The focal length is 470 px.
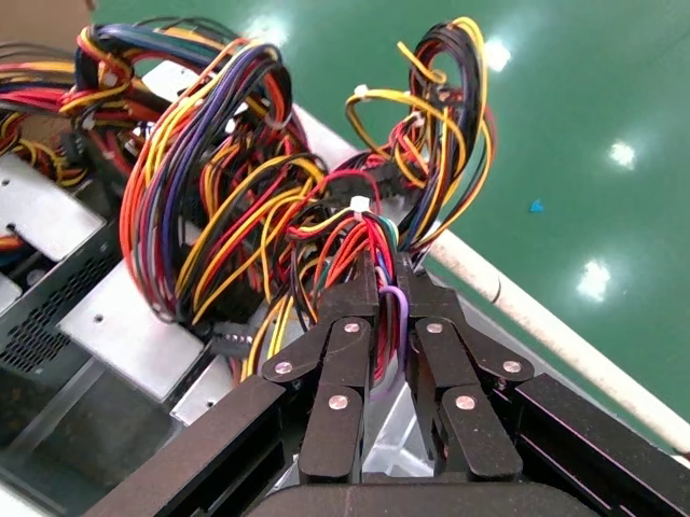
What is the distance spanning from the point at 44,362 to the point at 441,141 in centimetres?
27.7

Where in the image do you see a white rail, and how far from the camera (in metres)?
[538, 324], 0.455 metres

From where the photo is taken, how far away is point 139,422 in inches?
13.81

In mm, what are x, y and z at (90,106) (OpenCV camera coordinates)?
(-117, -70, 217)

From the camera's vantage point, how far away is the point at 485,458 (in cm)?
7.5

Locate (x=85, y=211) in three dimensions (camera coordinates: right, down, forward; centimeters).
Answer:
(-13.7, -2.5, 25.1)

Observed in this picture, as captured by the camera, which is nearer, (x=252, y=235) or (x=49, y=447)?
(x=252, y=235)

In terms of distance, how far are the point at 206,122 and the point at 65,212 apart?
11.5cm

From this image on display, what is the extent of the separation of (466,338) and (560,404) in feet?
0.09

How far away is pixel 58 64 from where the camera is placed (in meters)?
0.24

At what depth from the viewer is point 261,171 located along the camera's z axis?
0.21 m

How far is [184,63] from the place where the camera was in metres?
0.21

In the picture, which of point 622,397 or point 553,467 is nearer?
point 553,467

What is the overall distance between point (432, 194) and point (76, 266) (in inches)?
7.92

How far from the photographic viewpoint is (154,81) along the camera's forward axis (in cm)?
26.1

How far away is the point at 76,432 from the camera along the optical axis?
13.17 inches

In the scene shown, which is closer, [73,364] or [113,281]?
[113,281]

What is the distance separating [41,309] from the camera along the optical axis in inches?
9.82
